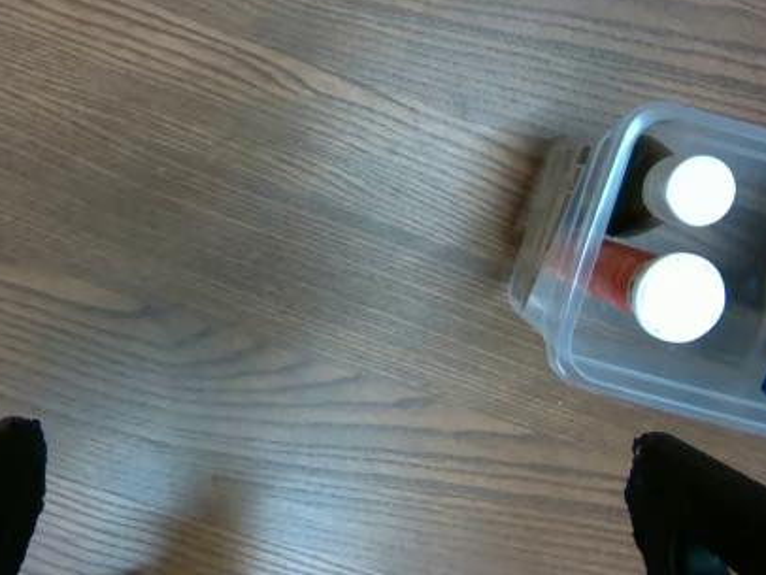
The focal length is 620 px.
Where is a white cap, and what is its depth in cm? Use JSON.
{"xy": [678, 293], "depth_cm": 22.7}
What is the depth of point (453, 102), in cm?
35.4
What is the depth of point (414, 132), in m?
0.355
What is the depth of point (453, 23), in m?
0.348
